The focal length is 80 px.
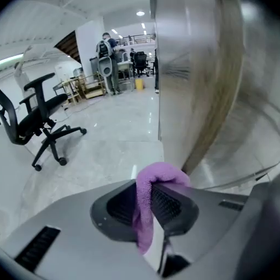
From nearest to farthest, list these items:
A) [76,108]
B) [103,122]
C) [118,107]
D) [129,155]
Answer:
[129,155]
[103,122]
[118,107]
[76,108]

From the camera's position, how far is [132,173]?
467 millimetres

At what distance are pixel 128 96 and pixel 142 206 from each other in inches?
76.11

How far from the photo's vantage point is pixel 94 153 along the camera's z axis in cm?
60.7

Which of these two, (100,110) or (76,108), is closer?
(100,110)

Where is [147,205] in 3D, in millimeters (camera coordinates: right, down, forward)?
(11, 87, 92)

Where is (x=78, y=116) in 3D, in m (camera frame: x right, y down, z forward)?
(-1.116, -0.434, 1.270)

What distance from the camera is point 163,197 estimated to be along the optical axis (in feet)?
0.239

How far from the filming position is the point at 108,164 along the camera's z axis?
1.704 ft

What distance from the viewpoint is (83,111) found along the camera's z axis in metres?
1.416

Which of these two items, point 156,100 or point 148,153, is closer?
point 148,153

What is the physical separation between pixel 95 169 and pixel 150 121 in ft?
2.214

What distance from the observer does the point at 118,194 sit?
0.067 metres

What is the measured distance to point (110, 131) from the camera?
0.802m

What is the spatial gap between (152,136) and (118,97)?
57.78 inches

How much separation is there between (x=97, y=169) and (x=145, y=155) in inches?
13.33

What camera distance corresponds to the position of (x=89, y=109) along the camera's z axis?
1442 mm
